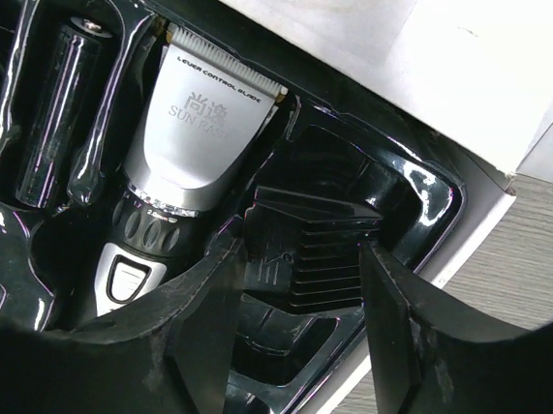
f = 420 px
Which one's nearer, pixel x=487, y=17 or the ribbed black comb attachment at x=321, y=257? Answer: Pixel x=487, y=17
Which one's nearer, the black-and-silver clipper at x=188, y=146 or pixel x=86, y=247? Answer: The black-and-silver clipper at x=188, y=146
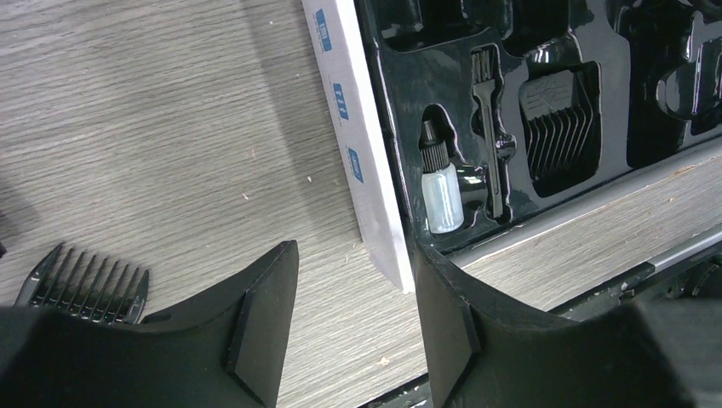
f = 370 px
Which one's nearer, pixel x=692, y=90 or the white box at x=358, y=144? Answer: The white box at x=358, y=144
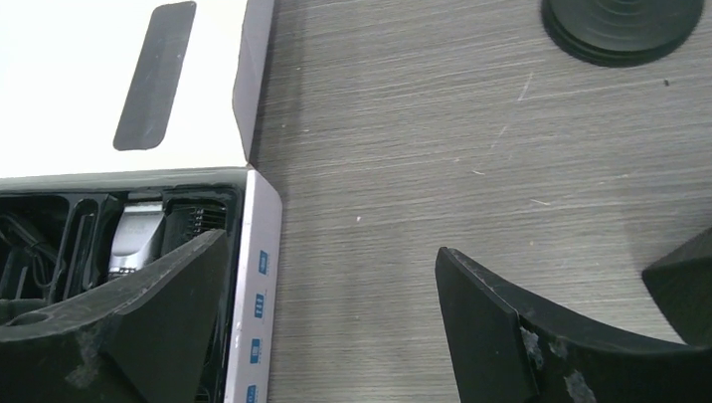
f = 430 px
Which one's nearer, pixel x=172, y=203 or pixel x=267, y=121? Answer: Pixel x=172, y=203
